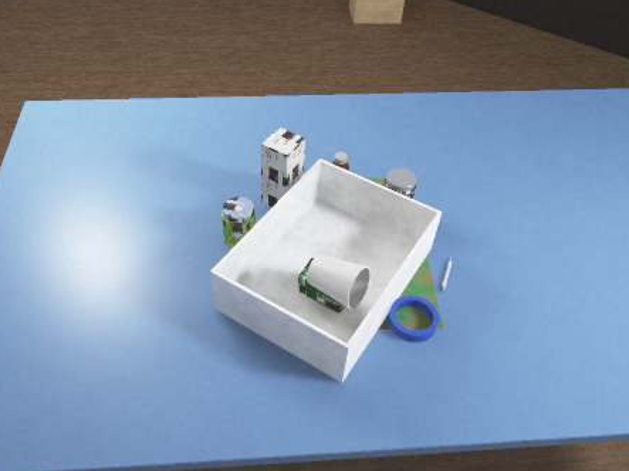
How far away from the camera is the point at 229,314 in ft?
3.93

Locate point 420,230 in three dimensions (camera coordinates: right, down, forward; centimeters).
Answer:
(23.3, -1.1, 133.2)

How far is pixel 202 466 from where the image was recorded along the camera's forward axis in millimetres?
1018

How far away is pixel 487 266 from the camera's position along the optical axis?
1.34 m

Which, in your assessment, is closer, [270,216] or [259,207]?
[270,216]

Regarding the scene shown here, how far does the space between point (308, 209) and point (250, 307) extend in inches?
14.46

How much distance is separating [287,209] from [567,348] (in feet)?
2.07

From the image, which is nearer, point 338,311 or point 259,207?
point 338,311

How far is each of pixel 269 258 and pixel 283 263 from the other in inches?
1.30

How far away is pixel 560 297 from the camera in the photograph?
1294mm

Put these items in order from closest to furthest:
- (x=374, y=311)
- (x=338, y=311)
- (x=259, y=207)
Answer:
(x=374, y=311)
(x=338, y=311)
(x=259, y=207)

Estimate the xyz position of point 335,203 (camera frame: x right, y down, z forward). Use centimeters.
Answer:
(5.0, -7.6, 142.7)

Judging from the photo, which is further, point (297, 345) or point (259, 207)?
point (259, 207)

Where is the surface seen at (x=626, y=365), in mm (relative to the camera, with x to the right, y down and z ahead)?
(603, 251, 1191)

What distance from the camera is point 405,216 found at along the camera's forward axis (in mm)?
1331

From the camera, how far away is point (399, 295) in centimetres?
126.6

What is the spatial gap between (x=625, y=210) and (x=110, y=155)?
128.3cm

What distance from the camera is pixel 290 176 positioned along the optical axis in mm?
1330

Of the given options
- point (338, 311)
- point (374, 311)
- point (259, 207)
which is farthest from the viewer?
point (259, 207)

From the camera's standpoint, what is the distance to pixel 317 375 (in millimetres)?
1132

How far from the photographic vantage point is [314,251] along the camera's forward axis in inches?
52.52

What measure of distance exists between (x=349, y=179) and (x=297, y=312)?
13.04 inches

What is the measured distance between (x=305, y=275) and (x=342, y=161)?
1.065 ft
